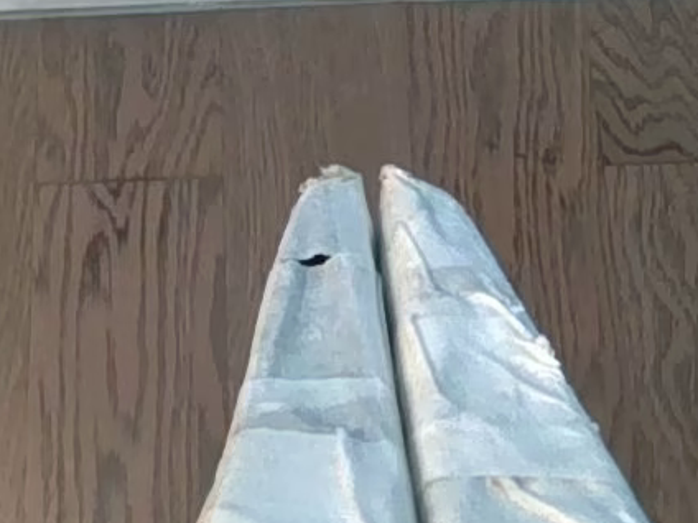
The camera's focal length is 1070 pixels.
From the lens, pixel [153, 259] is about 726 millimetres away.
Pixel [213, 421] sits 683 millimetres from the camera.
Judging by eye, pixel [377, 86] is 771 millimetres from the camera.
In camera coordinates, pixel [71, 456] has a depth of 684 millimetres.
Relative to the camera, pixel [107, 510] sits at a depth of 676 millimetres.
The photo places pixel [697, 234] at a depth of 753 millimetres.
